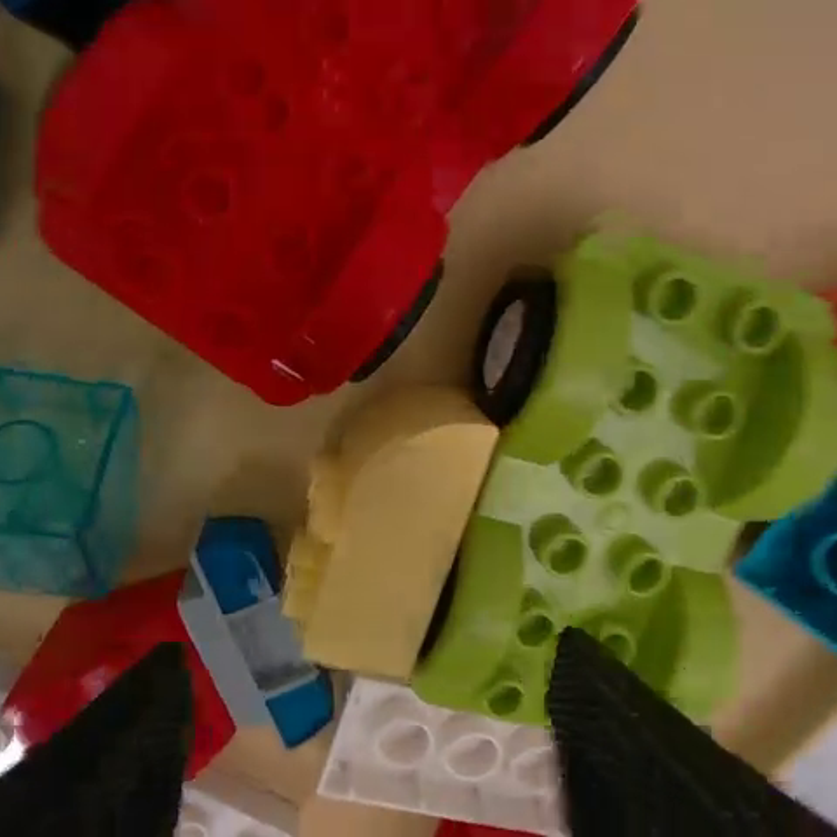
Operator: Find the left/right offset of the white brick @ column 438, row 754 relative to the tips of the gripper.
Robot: 0.015 m to the right
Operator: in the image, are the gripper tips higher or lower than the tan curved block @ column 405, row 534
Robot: lower
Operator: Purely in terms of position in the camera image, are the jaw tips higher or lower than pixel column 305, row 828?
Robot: higher
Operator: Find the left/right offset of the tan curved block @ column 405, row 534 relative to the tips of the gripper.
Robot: 0.006 m to the right
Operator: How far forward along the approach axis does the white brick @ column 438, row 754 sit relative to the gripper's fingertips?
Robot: 0.029 m
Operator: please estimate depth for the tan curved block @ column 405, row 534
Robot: 0.114 m
